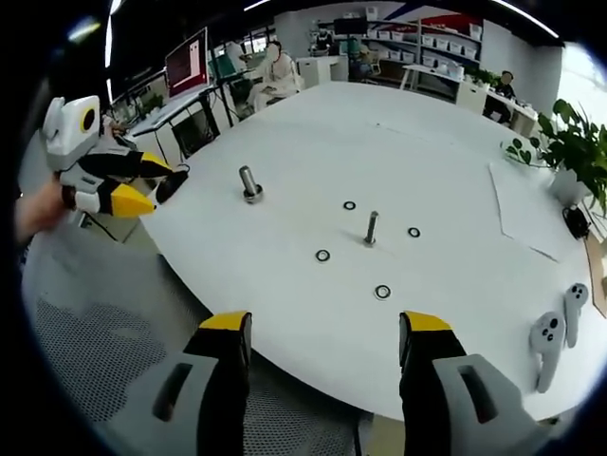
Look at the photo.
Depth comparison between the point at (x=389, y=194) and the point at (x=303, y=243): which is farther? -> Of the point at (x=389, y=194) and the point at (x=303, y=243), the one with the larger depth is the point at (x=389, y=194).
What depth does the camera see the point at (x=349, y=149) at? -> The point at (x=349, y=149) lies at roughly 427mm from the camera.
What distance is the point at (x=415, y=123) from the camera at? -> Along the camera's viewing axis, the point at (x=415, y=123) is 516mm out.
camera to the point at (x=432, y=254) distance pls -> From the viewpoint of this photo, the point at (x=432, y=254) is 248mm away.
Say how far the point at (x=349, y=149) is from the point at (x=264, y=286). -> The vector from the point at (x=349, y=149) to the point at (x=264, y=286) has a length of 341mm.
